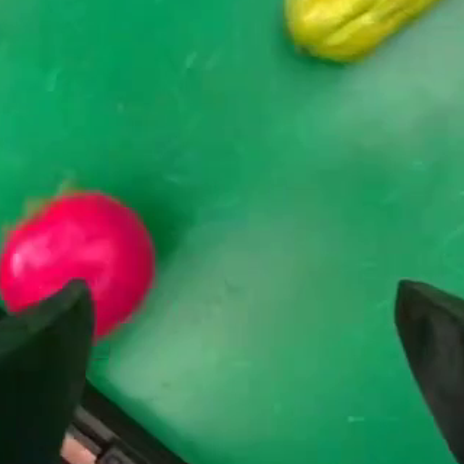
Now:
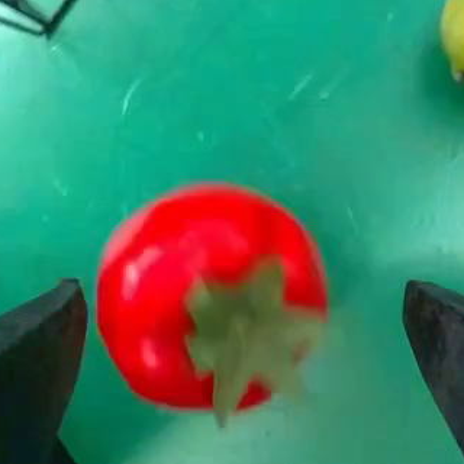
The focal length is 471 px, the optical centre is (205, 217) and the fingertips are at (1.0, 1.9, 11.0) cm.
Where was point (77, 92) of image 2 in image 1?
[5, 78]
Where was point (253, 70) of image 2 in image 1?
[152, 46]
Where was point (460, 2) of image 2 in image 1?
out of view
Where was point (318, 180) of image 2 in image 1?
[215, 132]
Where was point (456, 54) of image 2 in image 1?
[293, 37]
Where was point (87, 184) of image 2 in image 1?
[29, 158]
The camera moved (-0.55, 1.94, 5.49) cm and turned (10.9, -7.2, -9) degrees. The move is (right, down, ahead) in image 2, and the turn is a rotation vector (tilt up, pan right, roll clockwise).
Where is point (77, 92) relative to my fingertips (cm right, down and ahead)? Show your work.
In image 1: (5, 78)
Lens distortion: small
Without the rotation = (5, 78) rotated by (-10.9, 7.2, 9) degrees = (93, 152)
Shift in y = 152 - 92 = 60 px
Pixels from centre = 152 - 217 = -65 px
Depth = (focal length * move down - pixels from centre * move ahead) / shift = (471 * 1.94 - (-65) * 5.49) / 60 = (913.74 - (-356.85)) / 60 = 1270.59 / 60 = 21.2 cm
Right of the camera = (x - centre x) * depth / focal length = (77 - 205) * 21.2 / 471 = -5.8 cm
Down from the camera = (y - centre y) * depth / focal length = (92 - 217) * 21.2 / 471 = -5.6 cm
Offset = (right, down, depth) - fingertips = (-5.8, -5.6, 21.2) - (1.0, 1.9, 11.0) = (-6.8, -7.5, 10.2) cm
Between the fingers? no
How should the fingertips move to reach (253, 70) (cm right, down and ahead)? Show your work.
In image 1: (152, 46)
Lens distortion: small
Without the rotation = (152, 46) rotated by (-10.9, 7.2, 9) degrees = (232, 141)
Shift in y = 141 - 70 = 71 px
Pixels from centre = 141 - 217 = -76 px
Depth = (focal length * move down - pixels from centre * move ahead) / shift = (471 * 1.94 - (-76) * 5.49) / 71 = (913.74 - (-417.24)) / 71 = 1330.98 / 71 = 18.7 cm
Right of the camera = (x - centre x) * depth / focal length = (253 - 205) * 18.7 / 471 = 1.9 cm
Down from the camera = (y - centre y) * depth / focal length = (70 - 217) * 18.7 / 471 = -5.8 cm
Offset = (right, down, depth) - fingertips = (1.9, -5.8, 18.7) - (1.0, 1.9, 11.0) = (0.9, -7.7, 7.7) cm
Between the fingers? no
